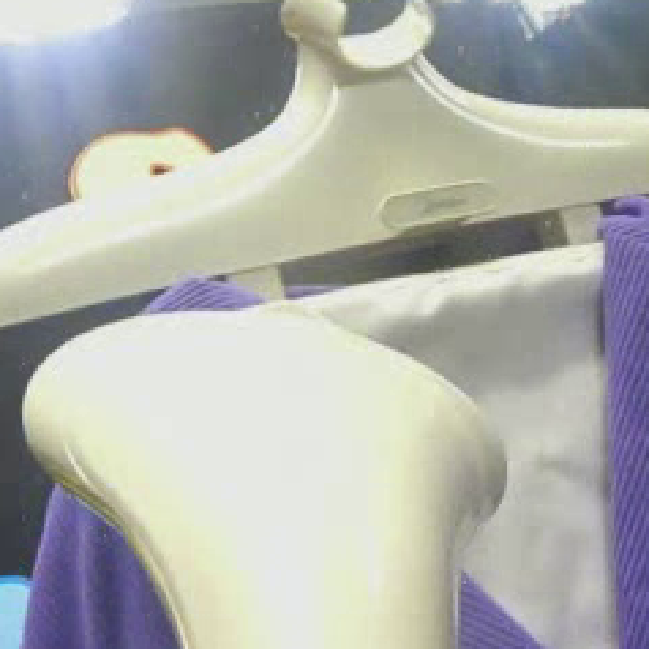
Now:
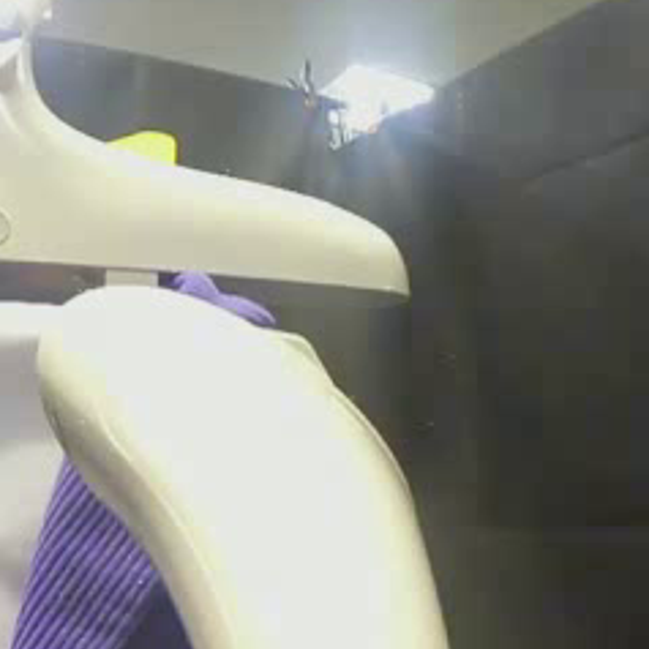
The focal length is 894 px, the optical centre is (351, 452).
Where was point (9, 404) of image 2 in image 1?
[564, 337]
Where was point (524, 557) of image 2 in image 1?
out of view
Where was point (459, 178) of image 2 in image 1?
out of view
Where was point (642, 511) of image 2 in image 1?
out of view
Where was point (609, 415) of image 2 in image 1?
out of view
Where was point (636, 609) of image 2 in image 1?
out of view
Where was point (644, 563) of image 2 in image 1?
out of view
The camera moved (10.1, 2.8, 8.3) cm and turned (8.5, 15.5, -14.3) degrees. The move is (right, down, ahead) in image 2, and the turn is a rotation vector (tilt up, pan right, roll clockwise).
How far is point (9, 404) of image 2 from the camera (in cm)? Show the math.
Same point in image 1: (564, 337)
Lens distortion: too large to triangulate
Depth ≈ 26.9 cm
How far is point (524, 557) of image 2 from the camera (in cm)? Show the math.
Same point in image 1: out of view, so can't triangulate
Depth ≈ 80.2 cm
